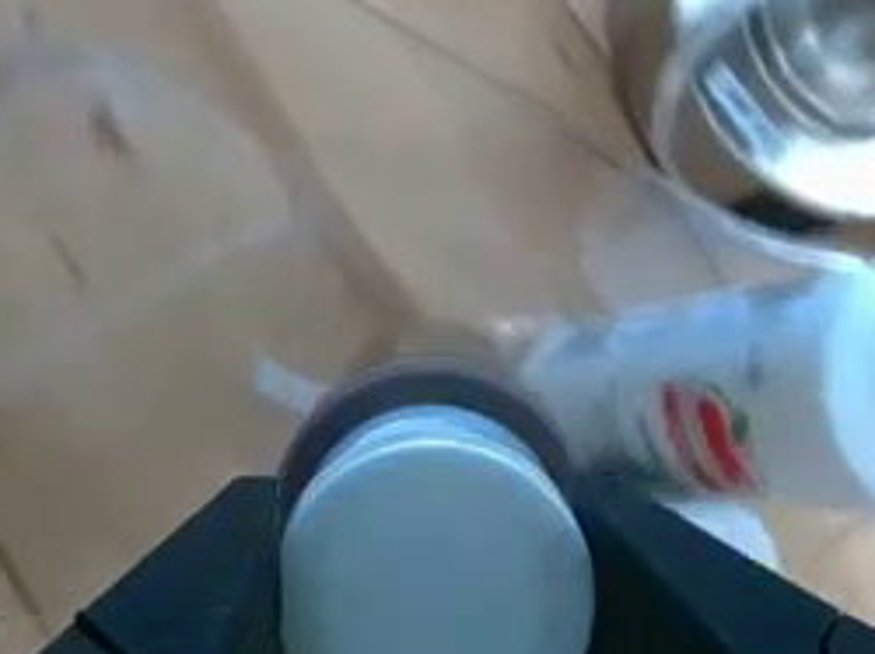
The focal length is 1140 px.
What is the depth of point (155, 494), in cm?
30.8
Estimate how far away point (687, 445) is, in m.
0.251
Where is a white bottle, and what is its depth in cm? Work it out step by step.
Pixel: (859, 389)
Endpoints: (804, 284), (847, 507)
Size in the image = √((847 - 804)² + (507 - 284)²) = 227 px
Actual size ≈ 4.4 cm
Depth = focal length × actual size / size in the image = 1140 × 4.4 / 227 = 22.1 cm
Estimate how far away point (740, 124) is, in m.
0.329
